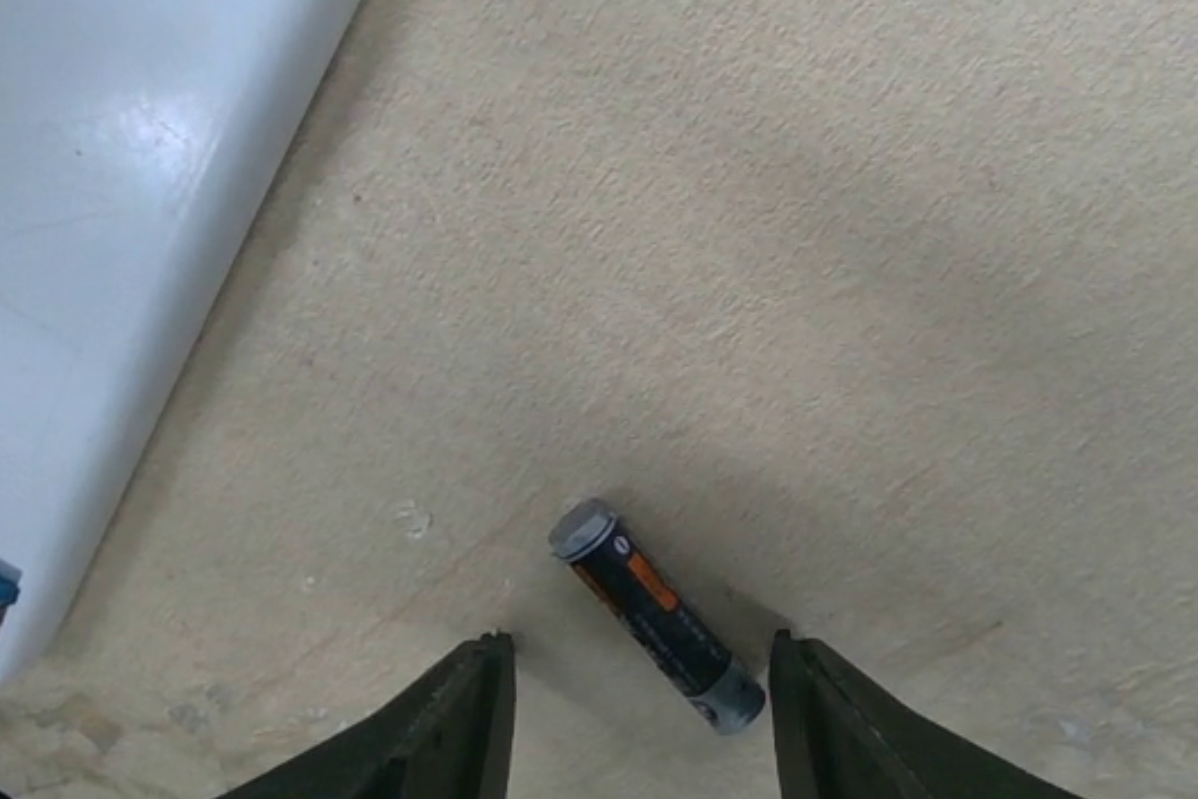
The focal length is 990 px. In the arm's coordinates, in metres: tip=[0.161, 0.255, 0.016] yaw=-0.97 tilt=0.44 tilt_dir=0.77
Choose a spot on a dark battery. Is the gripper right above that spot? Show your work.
Dark battery: at (657, 614)
Spot straight below the gripper: (644, 635)
Offset right in the image ~ 0.002 m
Offset up in the image ~ 0.005 m
Image right, in the arm's axes = (cos(yaw), sin(yaw)) = (cos(-0.97), sin(-0.97)) = (0.565, -0.825)
Image up, in the arm's axes = (-sin(yaw), cos(yaw)) = (0.825, 0.565)
Move = offset right * image right + offset up * image up = 0.002 * (0.565, -0.825) + 0.005 * (0.825, 0.565) = (0.005, 0.001) m
New position = tip + move = (0.161, 0.255) + (0.005, 0.001) = (0.166, 0.256) m
Length of the move = sqrt(0.005**2 + 0.001**2) = 0.005 m
Lined up (within 0.02 m)? 0.005 < 0.02, so yes
